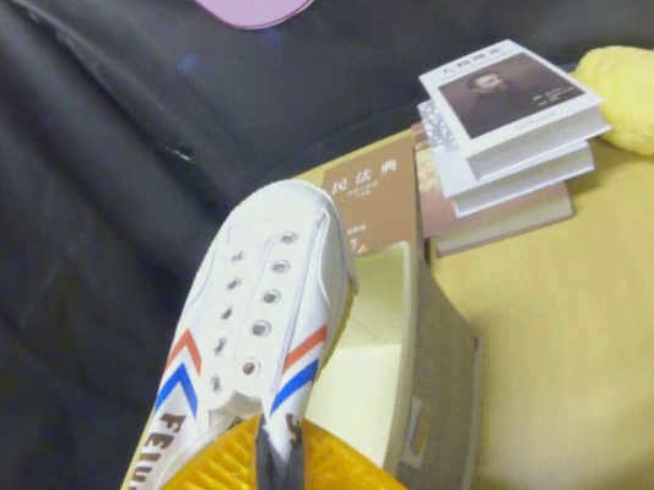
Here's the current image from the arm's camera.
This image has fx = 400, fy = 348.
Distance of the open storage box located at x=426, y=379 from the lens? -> It's roughly 21.2 centimeters from the lens.
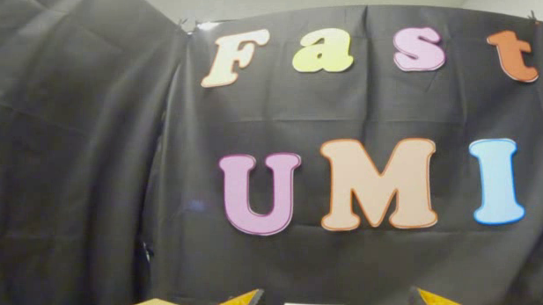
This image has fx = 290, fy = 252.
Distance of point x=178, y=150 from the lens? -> It's roughly 120.0 centimeters from the lens.
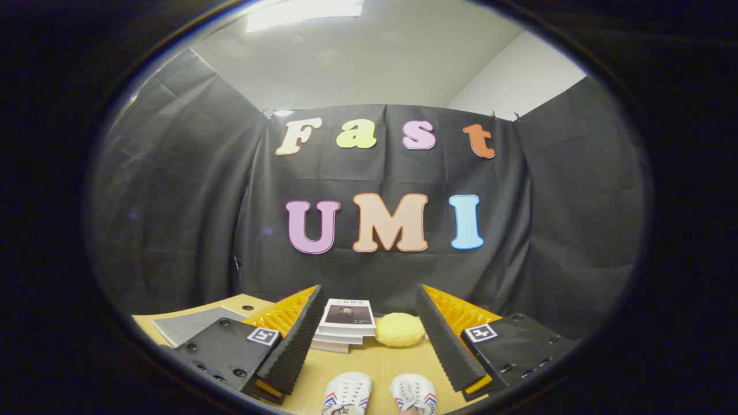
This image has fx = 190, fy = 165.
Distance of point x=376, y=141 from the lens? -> It's roughly 106.0 centimeters from the lens.
